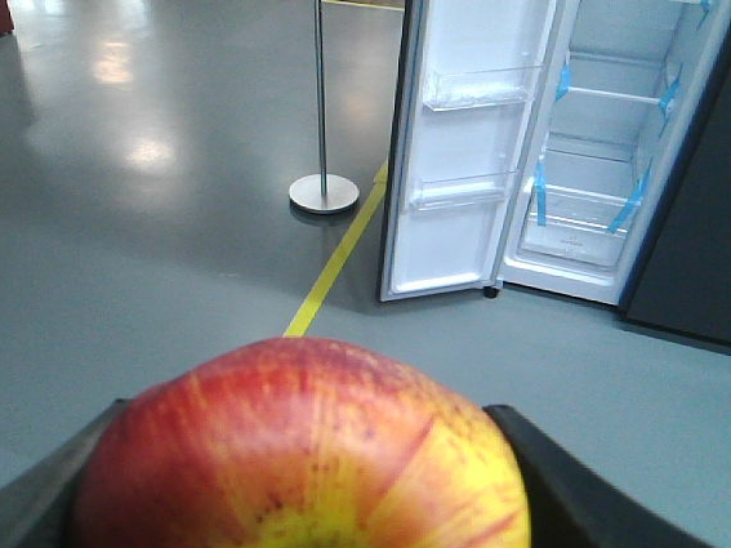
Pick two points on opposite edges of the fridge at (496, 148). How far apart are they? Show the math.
Actual span ≈ 74.1 cm
Edge pixels: (391, 146), (681, 153)
Span in pixels = √((681 − 391)² + (153 − 146)²) = 290 px
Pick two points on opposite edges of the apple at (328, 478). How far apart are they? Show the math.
Actual span ≈ 6.4 cm
Edge pixels: (81, 478), (520, 478)
Span in pixels = 520 − 81 = 439 px
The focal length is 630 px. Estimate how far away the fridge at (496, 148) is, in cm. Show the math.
Distance from the camera = focal length × actual span / span in pixels = 630 × 74.1 / 290 = 161.0 cm
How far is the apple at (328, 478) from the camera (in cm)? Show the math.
Distance from the camera = focal length × actual span / span in pixels = 630 × 6.4 / 439 = 9.2 cm
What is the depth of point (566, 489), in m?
0.09
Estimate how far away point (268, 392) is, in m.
0.09
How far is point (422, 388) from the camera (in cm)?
9.9
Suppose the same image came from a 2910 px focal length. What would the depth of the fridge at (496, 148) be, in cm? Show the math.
Distance from the camera = focal length × actual span / span in pixels = 2910 × 74.1 / 290 = 743.6 cm
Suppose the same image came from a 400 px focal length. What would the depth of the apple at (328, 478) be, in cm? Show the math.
Distance from the camera = focal length × actual span / span in pixels = 400 × 6.4 / 439 = 5.8 cm
